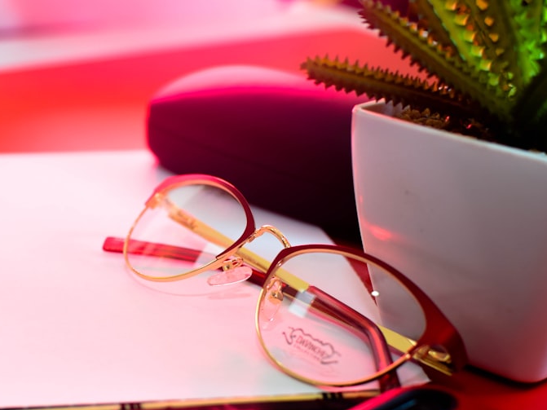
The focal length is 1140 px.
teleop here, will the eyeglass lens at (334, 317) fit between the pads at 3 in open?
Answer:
yes
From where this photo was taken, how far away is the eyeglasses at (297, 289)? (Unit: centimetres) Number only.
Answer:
38.2
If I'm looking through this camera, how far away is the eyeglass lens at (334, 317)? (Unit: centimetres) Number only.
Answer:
37.8
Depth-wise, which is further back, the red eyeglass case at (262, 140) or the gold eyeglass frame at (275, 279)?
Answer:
red eyeglass case
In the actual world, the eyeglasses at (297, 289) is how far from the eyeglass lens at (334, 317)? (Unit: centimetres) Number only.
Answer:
1.5
